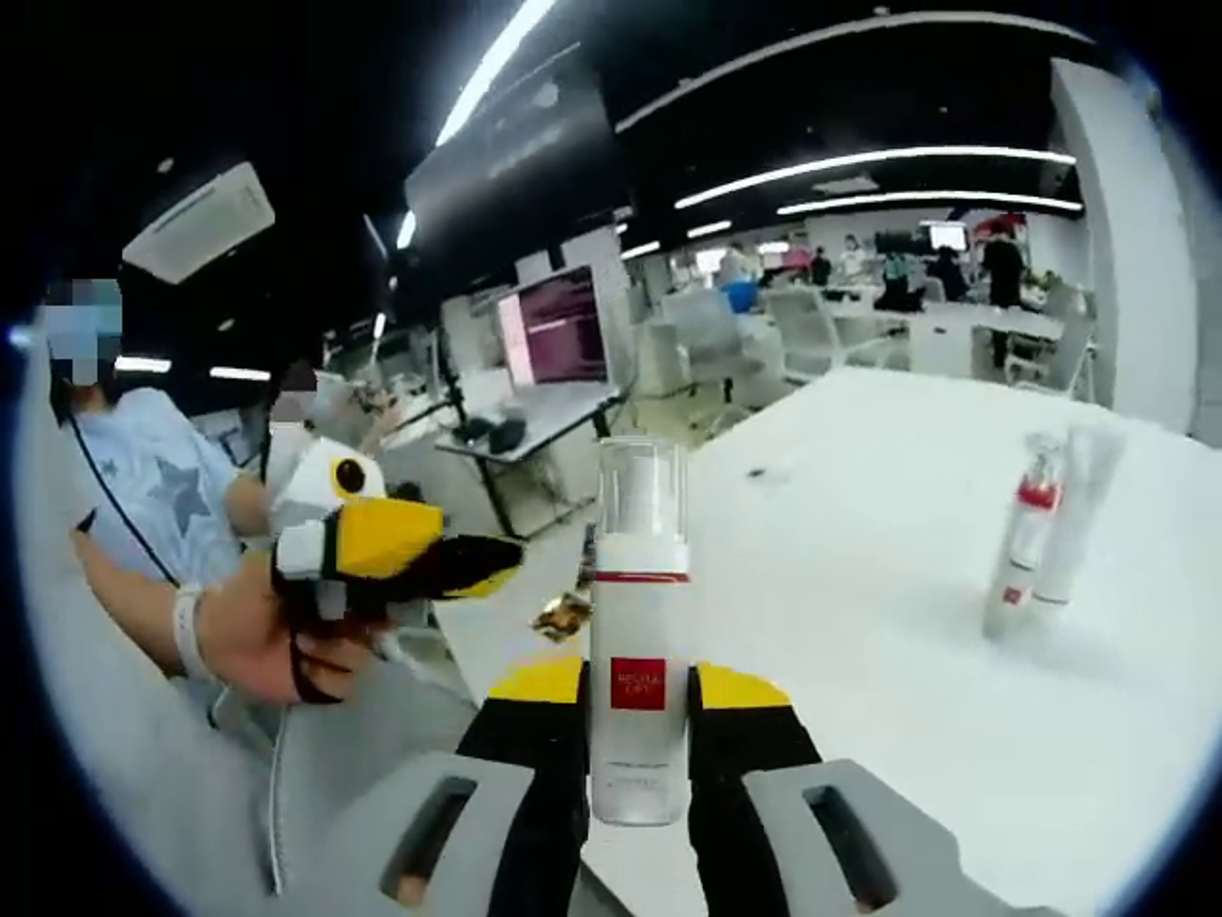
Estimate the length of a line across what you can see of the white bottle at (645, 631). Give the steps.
Physical size ≈ 2.6 cm
Edge pixels: (592, 631), (688, 631)
Size in pixels = 688 − 592 = 96 px
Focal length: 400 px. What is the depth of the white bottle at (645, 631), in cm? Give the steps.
Distance from the camera = focal length × physical size ÷ size in pixels = 400 × 2.6 ÷ 96 = 10.8 cm
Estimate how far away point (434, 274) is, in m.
0.77
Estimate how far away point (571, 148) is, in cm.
45.9
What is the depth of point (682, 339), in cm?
265.5
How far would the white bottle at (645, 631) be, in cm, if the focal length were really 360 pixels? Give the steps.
Distance from the camera = focal length × physical size ÷ size in pixels = 360 × 2.6 ÷ 96 = 9.8 cm
